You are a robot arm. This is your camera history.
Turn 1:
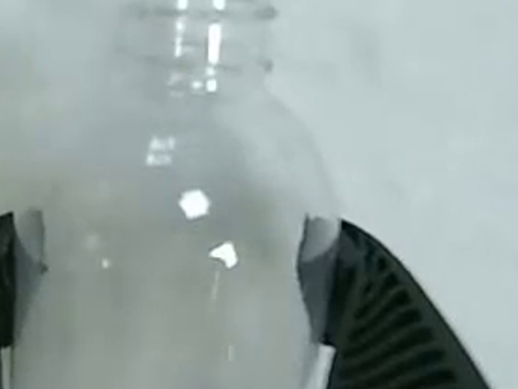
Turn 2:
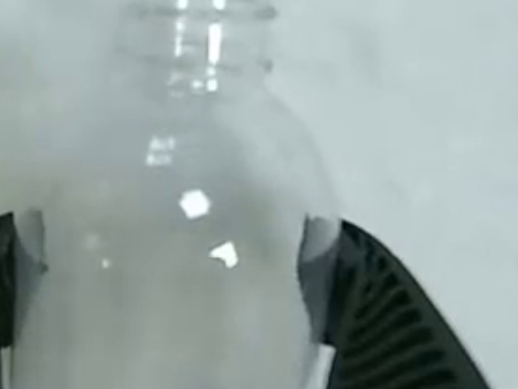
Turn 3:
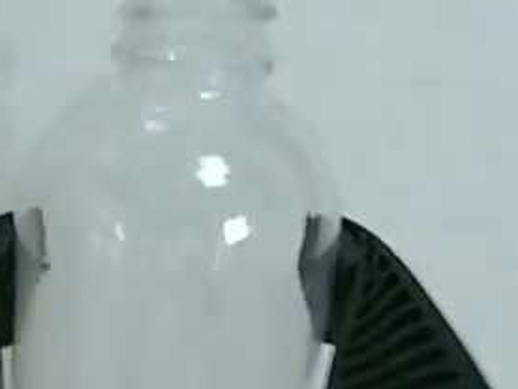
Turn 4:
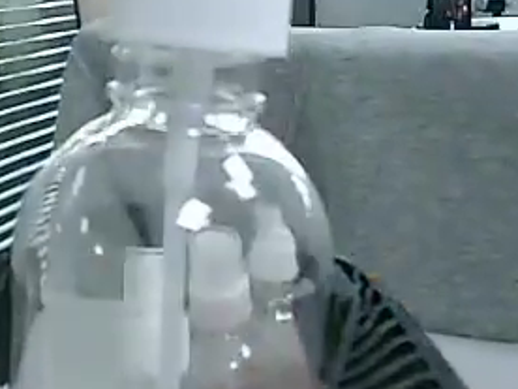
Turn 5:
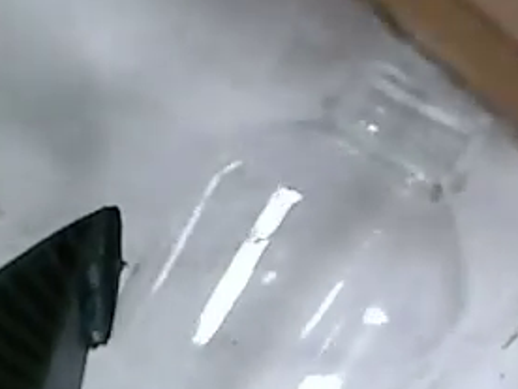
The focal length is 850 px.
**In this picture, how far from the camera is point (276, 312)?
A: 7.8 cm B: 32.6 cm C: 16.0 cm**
C

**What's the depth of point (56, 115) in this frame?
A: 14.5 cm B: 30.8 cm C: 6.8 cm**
A

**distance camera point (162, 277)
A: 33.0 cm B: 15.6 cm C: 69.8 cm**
B

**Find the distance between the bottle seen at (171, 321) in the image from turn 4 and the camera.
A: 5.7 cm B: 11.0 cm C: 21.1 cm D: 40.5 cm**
B

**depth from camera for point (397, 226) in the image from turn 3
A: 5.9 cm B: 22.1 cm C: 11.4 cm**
B

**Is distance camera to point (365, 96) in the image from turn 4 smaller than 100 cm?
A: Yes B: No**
A

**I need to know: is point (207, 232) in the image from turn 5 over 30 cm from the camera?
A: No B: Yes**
A

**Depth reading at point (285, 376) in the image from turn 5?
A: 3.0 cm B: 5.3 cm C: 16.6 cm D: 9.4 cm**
C

